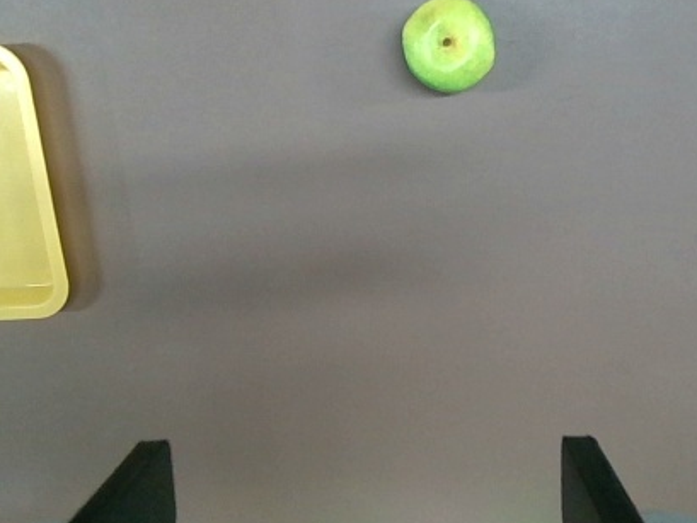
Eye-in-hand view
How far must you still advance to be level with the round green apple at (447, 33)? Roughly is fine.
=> about 15in
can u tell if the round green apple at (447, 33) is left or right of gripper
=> right
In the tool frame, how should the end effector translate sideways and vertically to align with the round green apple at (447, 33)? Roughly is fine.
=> 2in right, 6in up
